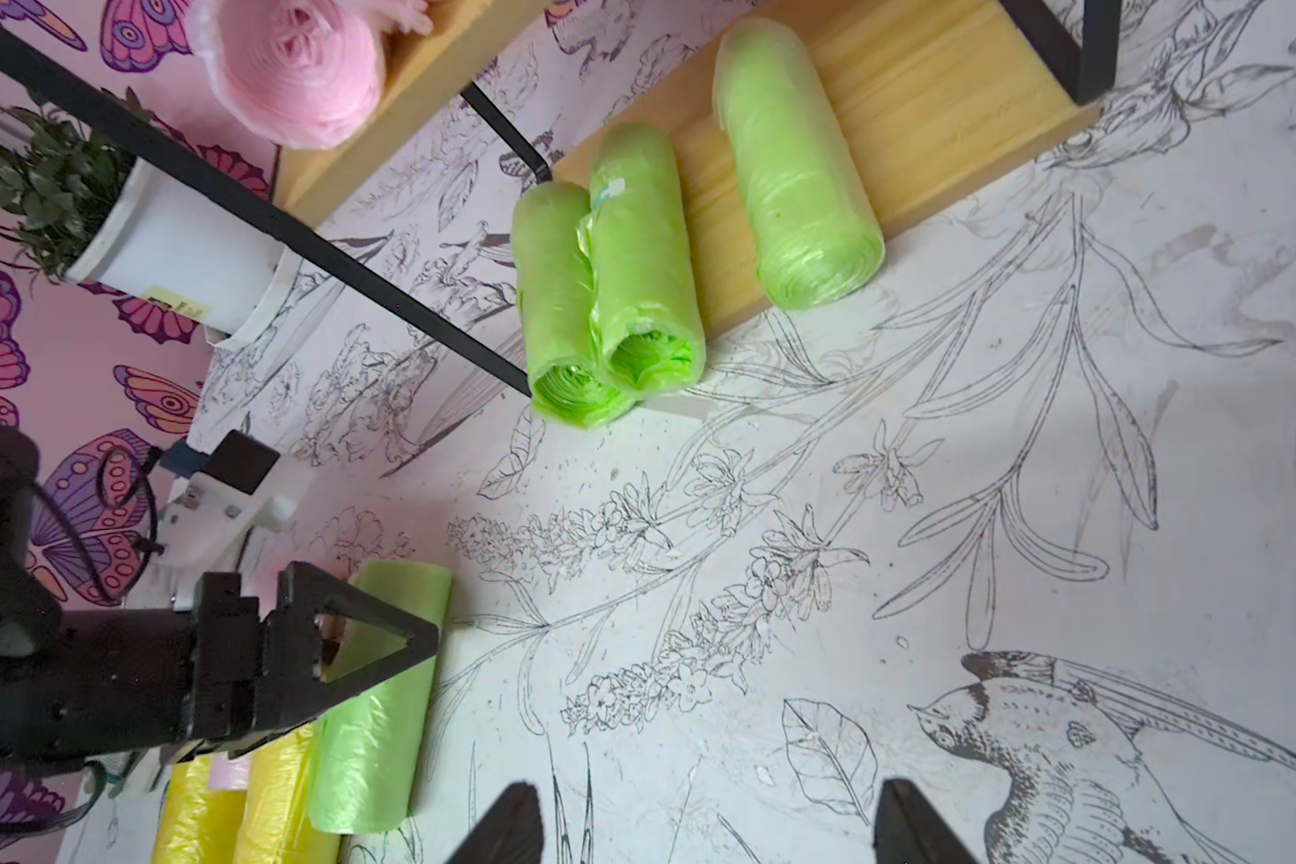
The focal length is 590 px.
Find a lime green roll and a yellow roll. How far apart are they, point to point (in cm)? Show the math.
Lime green roll: pixel (799, 182), depth ≈ 25.6 cm
Yellow roll: pixel (283, 860), depth ≈ 32.1 cm
Difference in the image plane ≈ 41.2 cm
Depth difference = 32.1 - 25.6 = 6.5 cm
Distance = sqrt(difference in the image plane^2 + depth difference^2) = sqrt(41.2^2 + 6.5^2) = 41.7 cm
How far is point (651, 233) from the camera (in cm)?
29.5
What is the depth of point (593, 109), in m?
0.452
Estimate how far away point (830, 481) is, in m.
0.267
